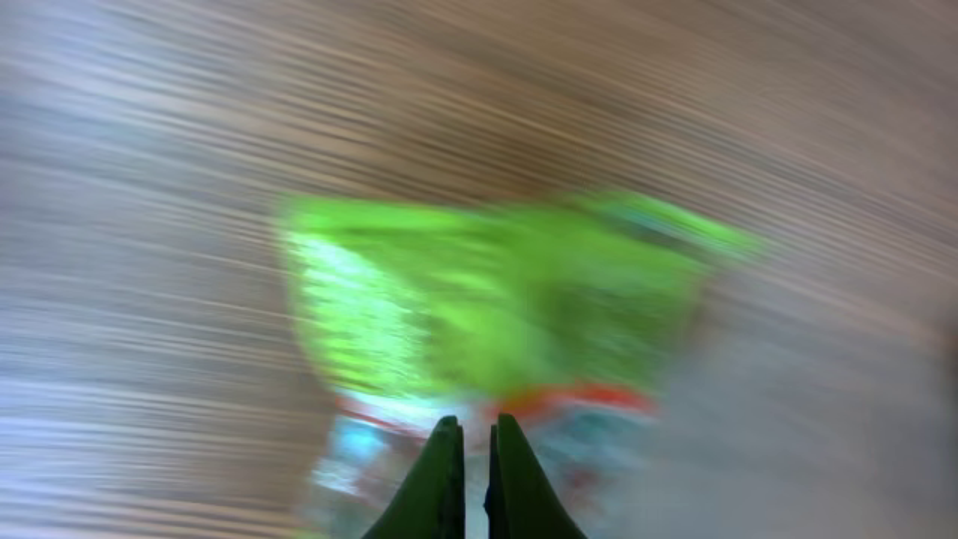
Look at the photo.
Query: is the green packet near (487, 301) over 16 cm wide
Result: No
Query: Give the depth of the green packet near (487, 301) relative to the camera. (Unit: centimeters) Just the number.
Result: 14.6
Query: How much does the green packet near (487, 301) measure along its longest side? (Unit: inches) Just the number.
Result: 6.0
